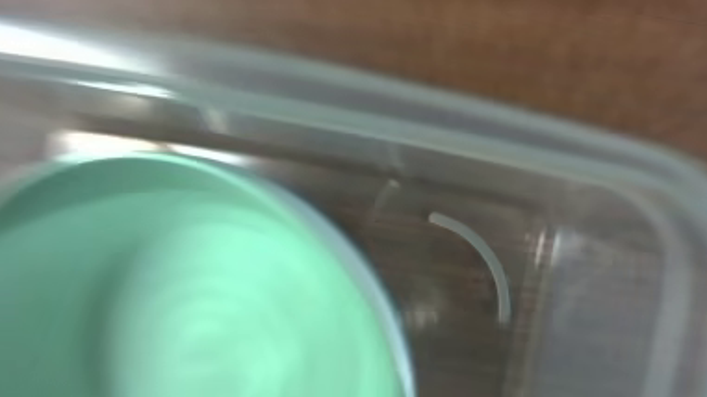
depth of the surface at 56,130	21 centimeters
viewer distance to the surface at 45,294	18 centimeters
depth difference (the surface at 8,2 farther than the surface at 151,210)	3 centimeters
